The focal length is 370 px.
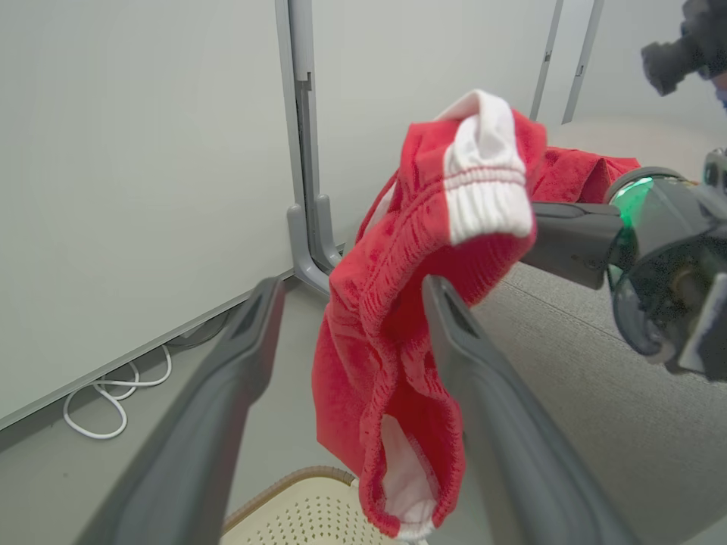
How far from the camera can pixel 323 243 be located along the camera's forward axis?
908 mm

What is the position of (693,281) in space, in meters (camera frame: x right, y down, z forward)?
(0.089, 0.002, 0.096)

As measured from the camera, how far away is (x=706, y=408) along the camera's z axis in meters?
0.302

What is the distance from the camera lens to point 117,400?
26.46 inches

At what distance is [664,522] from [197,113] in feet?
2.619

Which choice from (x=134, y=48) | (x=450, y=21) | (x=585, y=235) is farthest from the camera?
(x=450, y=21)

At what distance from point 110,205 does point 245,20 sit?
36.5cm

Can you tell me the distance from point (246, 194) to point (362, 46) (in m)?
0.395

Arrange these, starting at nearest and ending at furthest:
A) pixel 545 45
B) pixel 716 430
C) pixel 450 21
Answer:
pixel 716 430 → pixel 450 21 → pixel 545 45

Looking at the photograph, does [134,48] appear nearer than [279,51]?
Yes

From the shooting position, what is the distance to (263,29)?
1.968ft

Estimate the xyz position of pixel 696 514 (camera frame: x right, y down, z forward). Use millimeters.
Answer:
(317, 231, 332)

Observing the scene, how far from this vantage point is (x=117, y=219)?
1.855 ft

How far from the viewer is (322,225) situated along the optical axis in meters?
0.884

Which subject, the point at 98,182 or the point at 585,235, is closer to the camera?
the point at 585,235

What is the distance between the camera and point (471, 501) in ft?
1.740

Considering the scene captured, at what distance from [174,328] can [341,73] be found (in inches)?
24.24

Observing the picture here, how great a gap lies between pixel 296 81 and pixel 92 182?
392 mm

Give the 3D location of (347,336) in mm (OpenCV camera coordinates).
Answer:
(-7, 29, 166)

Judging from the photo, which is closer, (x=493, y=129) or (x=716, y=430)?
(x=493, y=129)

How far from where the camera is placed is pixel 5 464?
573mm

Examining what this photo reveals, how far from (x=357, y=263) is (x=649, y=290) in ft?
0.331

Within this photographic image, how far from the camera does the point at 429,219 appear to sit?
0.094 m
